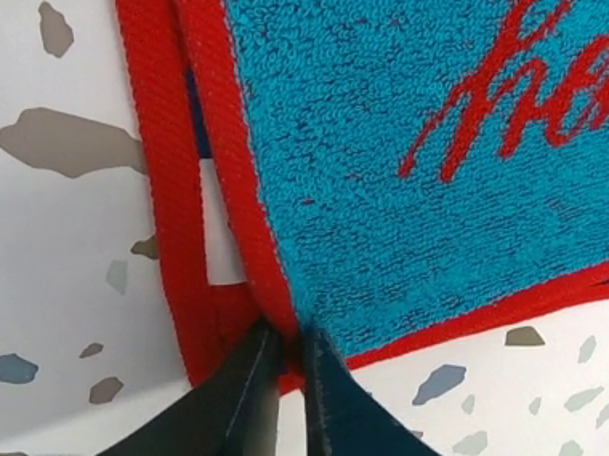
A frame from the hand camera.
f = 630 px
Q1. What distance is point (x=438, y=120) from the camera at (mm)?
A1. 133 mm.

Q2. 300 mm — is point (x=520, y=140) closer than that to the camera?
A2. Yes.

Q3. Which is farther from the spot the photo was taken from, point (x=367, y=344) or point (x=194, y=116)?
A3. Point (x=367, y=344).

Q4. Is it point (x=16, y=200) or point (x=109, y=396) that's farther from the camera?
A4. Point (x=109, y=396).

